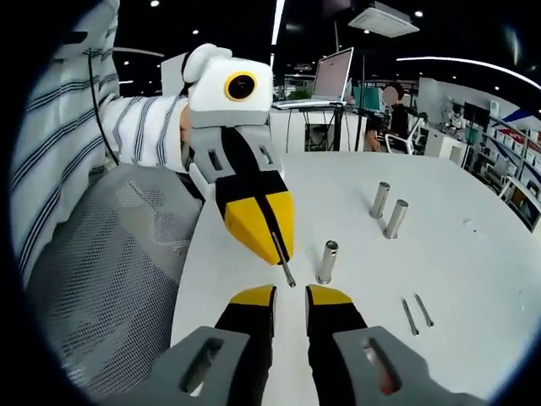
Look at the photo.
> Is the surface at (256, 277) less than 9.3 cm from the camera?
no
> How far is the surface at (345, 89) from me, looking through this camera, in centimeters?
52.9 cm.
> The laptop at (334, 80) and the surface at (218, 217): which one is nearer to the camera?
Looks like the surface at (218, 217).
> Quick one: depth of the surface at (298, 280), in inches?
Maybe 8.0 in.
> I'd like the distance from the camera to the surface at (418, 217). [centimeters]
The depth is 28.7 cm.
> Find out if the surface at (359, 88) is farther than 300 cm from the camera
no
